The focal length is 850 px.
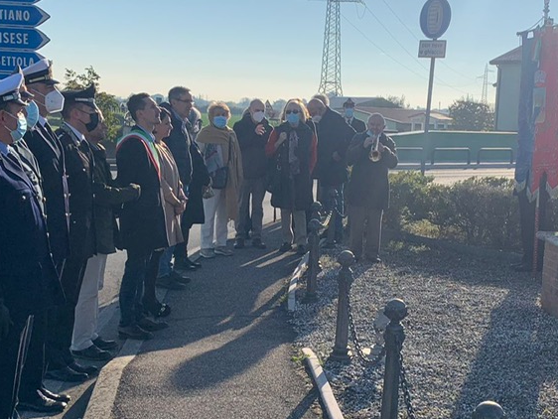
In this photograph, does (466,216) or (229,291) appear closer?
(229,291)

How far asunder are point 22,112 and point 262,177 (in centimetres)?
819

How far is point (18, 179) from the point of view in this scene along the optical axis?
5.18 m

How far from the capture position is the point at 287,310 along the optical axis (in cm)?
963

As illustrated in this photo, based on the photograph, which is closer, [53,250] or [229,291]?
[53,250]

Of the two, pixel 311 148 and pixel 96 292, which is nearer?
pixel 96 292

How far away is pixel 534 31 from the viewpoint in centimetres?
1214

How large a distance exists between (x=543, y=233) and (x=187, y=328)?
4.35 m

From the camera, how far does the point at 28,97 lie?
628 cm

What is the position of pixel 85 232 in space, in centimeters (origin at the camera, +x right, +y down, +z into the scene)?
(-154, 20, 701)

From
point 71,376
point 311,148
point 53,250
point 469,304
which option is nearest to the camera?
point 53,250

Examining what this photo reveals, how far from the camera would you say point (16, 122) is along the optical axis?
534 centimetres

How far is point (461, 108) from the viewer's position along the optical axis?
71704mm

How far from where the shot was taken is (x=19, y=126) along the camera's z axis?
18.3 feet

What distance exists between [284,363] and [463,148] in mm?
34912

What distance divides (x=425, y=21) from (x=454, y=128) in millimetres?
55437

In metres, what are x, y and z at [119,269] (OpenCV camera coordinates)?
(-2.25, 0.87, 12.34)

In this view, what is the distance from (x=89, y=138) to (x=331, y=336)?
302cm

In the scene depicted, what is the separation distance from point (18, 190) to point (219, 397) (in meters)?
2.43

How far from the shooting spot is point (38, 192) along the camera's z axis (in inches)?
212

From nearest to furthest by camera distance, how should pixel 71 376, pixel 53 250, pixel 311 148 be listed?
1. pixel 53 250
2. pixel 71 376
3. pixel 311 148

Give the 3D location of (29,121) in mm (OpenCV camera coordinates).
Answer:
(-1805, -627, 6460)

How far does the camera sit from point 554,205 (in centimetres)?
1255
